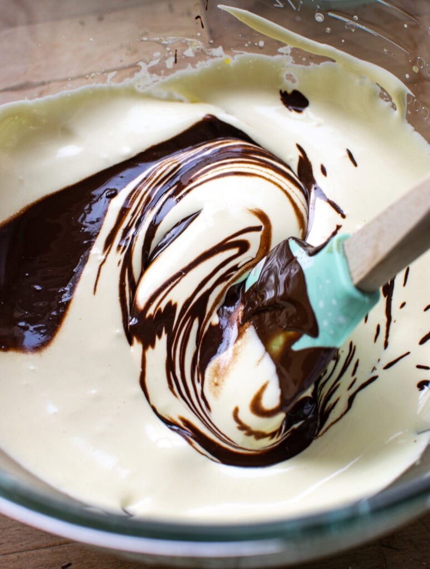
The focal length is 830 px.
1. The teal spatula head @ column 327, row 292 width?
5.2 cm
